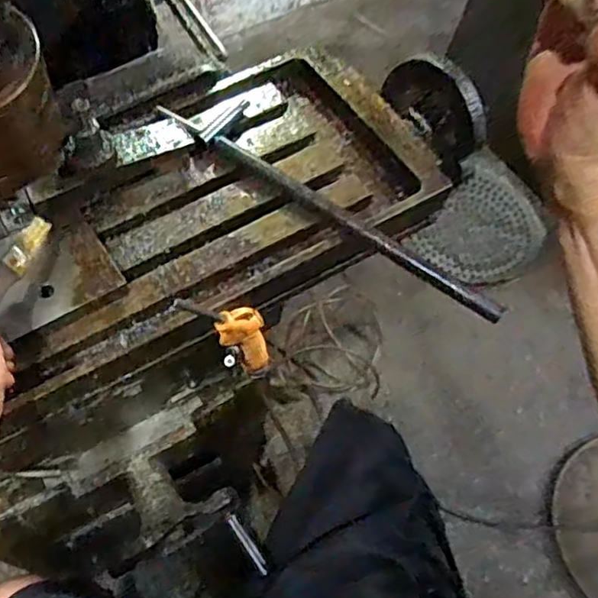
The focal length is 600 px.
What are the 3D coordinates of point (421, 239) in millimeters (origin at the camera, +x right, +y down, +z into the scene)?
(310, -145, 1762)

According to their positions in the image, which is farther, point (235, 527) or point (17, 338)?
point (235, 527)

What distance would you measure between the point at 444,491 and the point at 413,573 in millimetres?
875

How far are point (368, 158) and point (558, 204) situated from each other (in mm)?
358

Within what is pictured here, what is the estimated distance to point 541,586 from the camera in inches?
52.97

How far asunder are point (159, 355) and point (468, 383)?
113.0 cm

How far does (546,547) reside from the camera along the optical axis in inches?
54.00

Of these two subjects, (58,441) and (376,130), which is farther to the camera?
(376,130)

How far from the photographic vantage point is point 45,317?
0.486 m

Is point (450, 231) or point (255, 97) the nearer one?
point (255, 97)

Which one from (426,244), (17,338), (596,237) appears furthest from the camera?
(426,244)

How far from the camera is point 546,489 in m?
1.410

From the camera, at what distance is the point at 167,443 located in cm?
63.6

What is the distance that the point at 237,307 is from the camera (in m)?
0.573

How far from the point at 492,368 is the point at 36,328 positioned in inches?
50.08

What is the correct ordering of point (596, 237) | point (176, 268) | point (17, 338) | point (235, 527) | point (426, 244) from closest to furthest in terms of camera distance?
1. point (596, 237)
2. point (17, 338)
3. point (176, 268)
4. point (235, 527)
5. point (426, 244)

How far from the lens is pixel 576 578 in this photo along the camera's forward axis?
4.416 ft

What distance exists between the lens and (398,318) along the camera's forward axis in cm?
154.9

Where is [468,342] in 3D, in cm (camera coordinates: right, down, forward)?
(39.4, 12.1, 157.3)

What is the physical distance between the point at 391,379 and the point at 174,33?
3.293ft

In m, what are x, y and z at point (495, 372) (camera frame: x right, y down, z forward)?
(0.450, 0.190, 1.543)

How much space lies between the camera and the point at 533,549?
137.3cm

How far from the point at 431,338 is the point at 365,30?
1.196 meters
